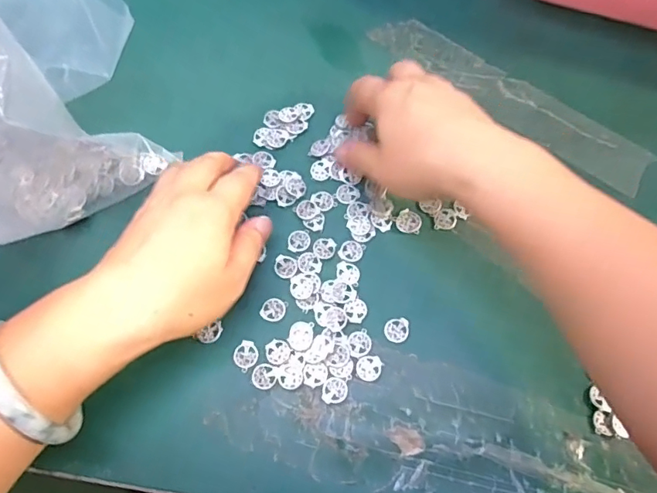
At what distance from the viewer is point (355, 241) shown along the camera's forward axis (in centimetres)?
33.7

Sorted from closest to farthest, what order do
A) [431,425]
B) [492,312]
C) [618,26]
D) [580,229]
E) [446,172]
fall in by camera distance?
[580,229]
[446,172]
[431,425]
[492,312]
[618,26]

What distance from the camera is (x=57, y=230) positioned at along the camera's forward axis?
1.064 ft

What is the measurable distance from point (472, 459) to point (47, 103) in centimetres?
32.1

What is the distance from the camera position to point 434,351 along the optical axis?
1.025ft

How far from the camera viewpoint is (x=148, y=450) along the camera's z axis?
0.923ft

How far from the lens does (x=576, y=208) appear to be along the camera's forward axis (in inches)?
8.93

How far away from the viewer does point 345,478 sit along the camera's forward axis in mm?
284

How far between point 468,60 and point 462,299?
198 mm

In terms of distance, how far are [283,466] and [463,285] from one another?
15.9 centimetres

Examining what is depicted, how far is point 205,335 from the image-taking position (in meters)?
0.309

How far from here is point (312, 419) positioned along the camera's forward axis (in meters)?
0.295

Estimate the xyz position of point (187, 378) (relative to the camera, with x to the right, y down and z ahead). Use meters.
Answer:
(-0.085, 0.079, 0.299)

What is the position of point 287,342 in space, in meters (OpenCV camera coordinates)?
(-0.025, 0.059, 0.308)

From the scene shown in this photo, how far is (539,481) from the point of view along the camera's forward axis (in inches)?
11.25

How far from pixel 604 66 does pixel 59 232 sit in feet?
1.384

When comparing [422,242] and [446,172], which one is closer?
[446,172]

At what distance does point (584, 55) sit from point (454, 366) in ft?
0.906

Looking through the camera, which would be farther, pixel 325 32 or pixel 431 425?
pixel 325 32

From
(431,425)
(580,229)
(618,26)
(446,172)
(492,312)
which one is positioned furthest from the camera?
(618,26)

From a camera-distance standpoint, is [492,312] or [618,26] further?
[618,26]

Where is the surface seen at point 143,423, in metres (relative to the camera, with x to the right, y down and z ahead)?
(-0.106, 0.101, 0.285)
